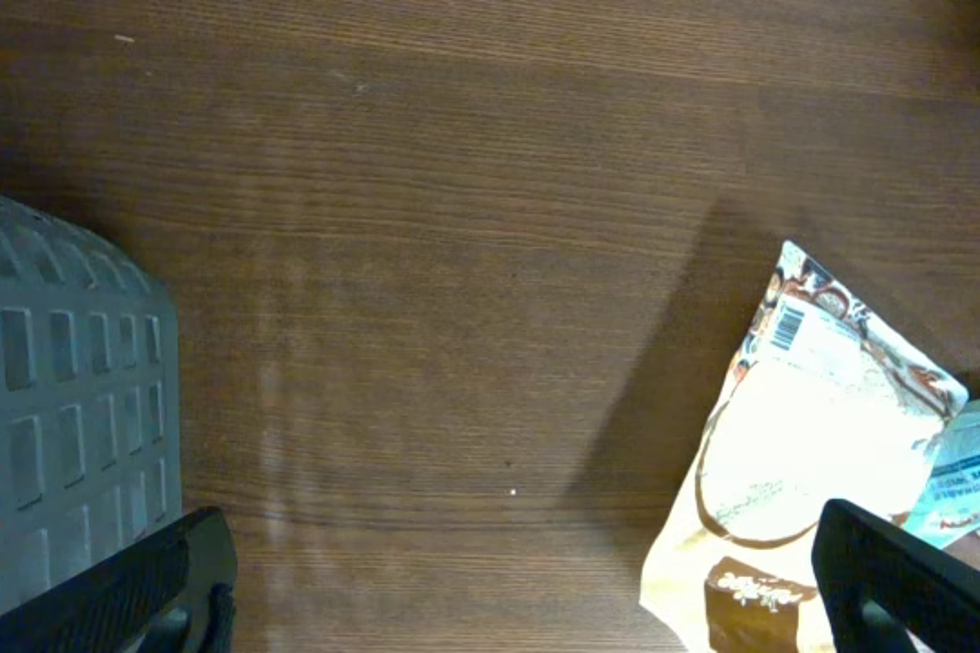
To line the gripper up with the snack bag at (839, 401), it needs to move seventeen centimetres to the right.
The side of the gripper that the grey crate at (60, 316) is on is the left.
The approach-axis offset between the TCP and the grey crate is twelve centimetres.
